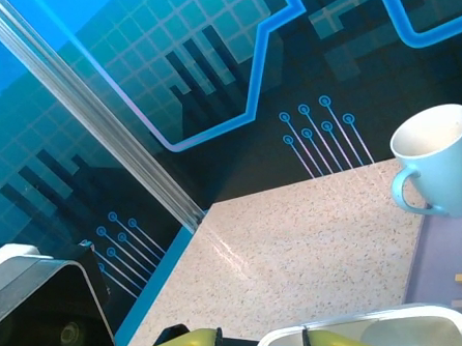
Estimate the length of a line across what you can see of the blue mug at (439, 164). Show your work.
Physical span ≈ 11.6 cm
Edge pixels: (438, 106), (441, 213)
Span in pixels = √((441 - 438)² + (213 - 106)²) = 107 px
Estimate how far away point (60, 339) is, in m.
0.110
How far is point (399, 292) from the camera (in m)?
0.428
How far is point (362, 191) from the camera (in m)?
0.592
